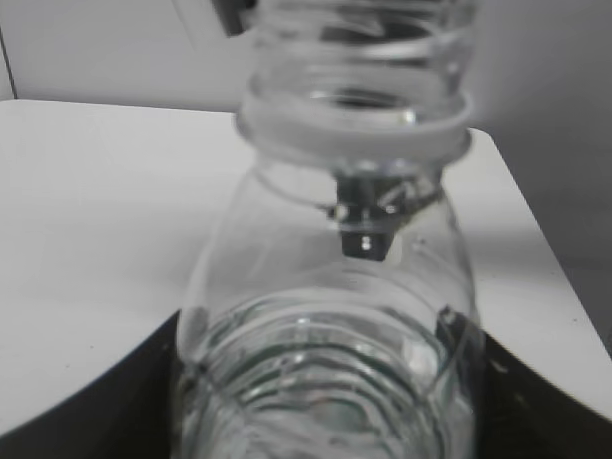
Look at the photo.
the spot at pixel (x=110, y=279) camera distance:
29 cm
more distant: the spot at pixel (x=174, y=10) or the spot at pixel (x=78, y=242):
The spot at pixel (x=174, y=10)
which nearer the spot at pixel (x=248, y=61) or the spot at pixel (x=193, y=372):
The spot at pixel (x=193, y=372)
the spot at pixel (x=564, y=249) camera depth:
63 cm
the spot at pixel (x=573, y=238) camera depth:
62 cm
